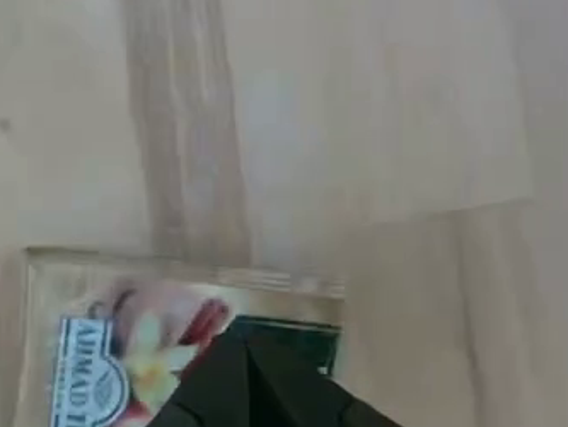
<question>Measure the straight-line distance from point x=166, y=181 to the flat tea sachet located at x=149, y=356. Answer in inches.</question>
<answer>1.6 inches</answer>
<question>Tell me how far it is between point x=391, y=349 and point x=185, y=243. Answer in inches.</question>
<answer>2.2 inches</answer>
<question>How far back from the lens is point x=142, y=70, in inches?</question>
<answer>5.2 inches</answer>
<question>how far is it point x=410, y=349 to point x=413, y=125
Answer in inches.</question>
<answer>2.1 inches</answer>
